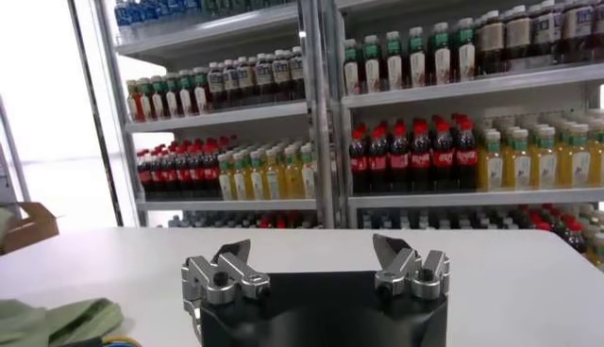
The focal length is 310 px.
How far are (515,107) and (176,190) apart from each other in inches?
57.15

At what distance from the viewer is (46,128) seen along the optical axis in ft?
7.947

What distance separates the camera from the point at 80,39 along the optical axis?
126.6 cm

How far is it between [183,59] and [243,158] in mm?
747

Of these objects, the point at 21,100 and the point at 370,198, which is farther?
the point at 21,100

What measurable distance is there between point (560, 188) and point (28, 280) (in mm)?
1371

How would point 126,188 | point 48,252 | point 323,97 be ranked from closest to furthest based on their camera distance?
point 48,252 → point 323,97 → point 126,188

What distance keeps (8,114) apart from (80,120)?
75.9cm

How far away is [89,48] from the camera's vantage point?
2062 mm

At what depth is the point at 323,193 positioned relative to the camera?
108.7 centimetres

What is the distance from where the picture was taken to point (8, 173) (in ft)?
8.474

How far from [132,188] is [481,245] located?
2313 millimetres

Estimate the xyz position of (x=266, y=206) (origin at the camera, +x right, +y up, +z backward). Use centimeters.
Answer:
(-15.2, -11.2, -122.6)

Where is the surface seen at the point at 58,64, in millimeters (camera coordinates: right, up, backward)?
(-1786, 817, -2248)

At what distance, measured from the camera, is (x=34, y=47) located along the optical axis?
2277 mm

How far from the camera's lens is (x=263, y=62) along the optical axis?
119.1 centimetres

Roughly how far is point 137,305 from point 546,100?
1.470 m

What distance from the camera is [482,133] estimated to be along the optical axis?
1.031 metres

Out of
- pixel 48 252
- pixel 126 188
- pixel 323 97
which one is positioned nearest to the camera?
pixel 48 252

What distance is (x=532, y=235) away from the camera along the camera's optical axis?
0.554 meters

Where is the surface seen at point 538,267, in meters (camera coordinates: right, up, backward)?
(0.345, -0.133, -0.460)

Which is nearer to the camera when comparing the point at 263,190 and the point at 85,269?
the point at 85,269

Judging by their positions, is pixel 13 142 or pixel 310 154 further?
pixel 13 142
